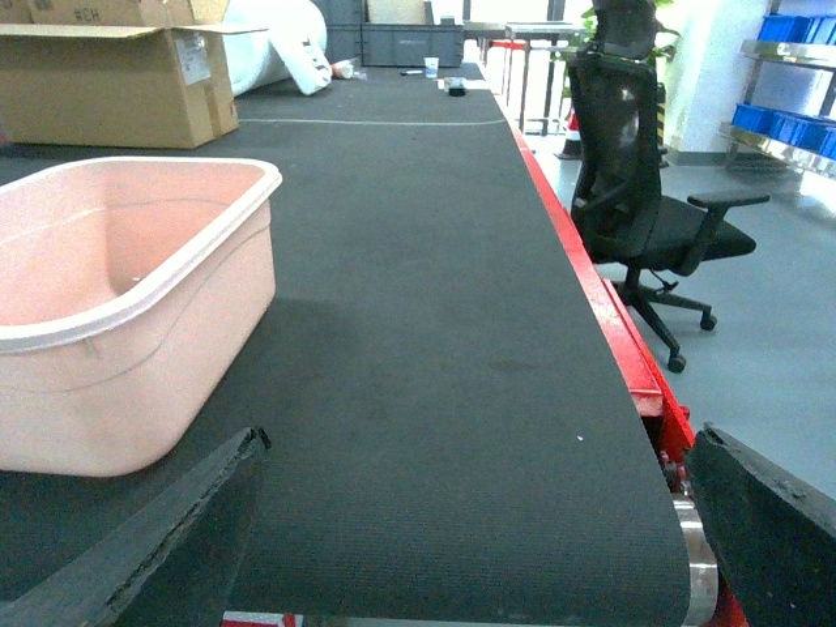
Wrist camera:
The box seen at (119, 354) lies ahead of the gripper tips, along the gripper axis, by 17.4 cm.
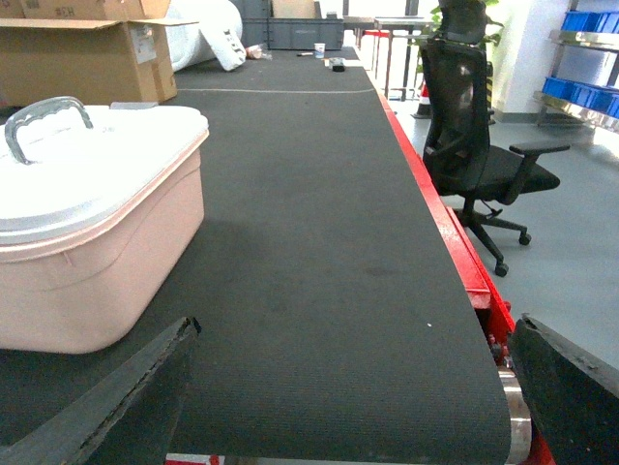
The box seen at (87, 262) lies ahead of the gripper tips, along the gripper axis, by 17.4 cm.
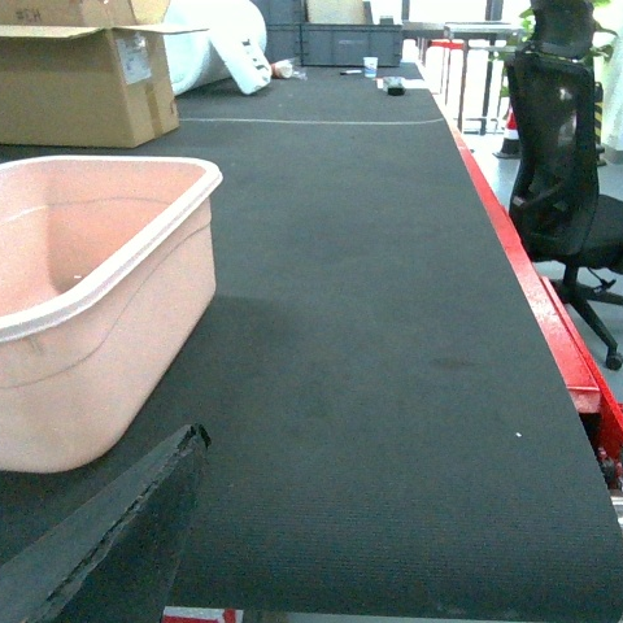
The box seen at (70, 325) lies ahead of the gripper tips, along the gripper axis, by 18.1 cm.
